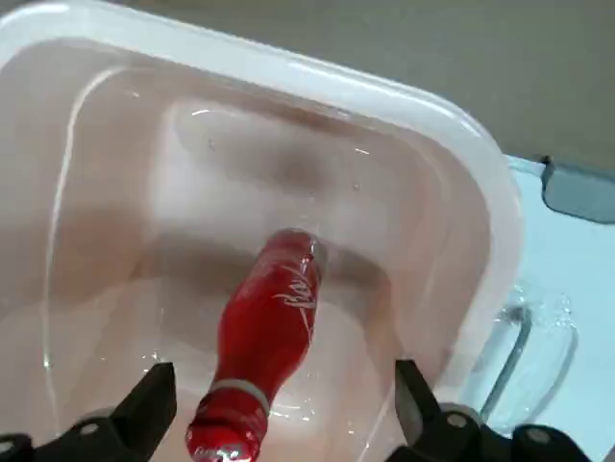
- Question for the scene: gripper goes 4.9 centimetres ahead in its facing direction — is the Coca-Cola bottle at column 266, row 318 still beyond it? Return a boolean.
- False
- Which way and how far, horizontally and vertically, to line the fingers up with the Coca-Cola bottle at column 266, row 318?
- 1.3 centimetres left and 0.7 centimetres up in the tool frame.
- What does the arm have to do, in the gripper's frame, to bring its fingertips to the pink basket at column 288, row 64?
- 0.1 centimetres right, 11.6 centimetres up and 1.1 centimetres back, gripper frame.
